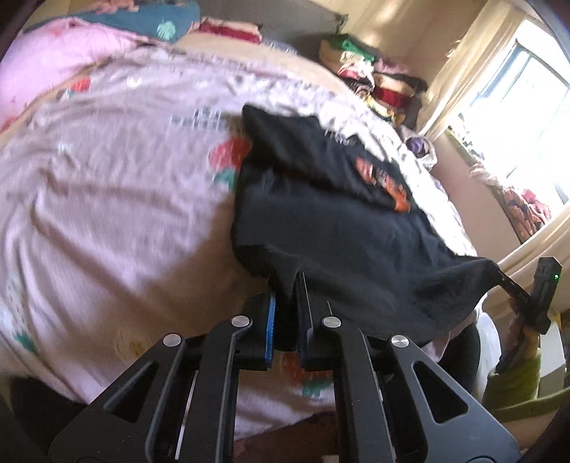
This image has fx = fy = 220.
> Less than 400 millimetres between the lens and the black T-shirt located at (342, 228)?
Yep
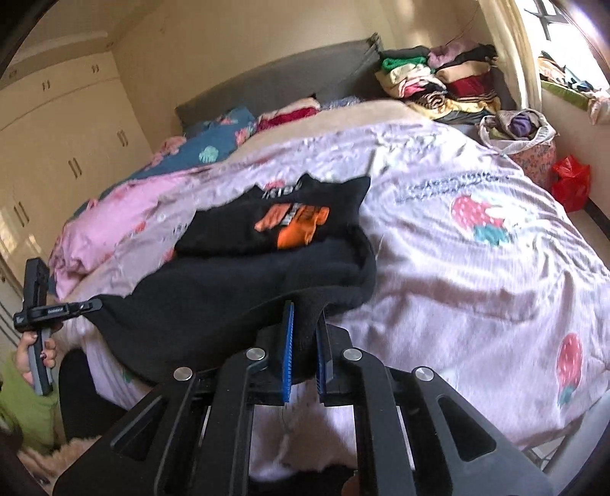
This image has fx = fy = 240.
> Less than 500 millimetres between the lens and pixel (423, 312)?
Yep
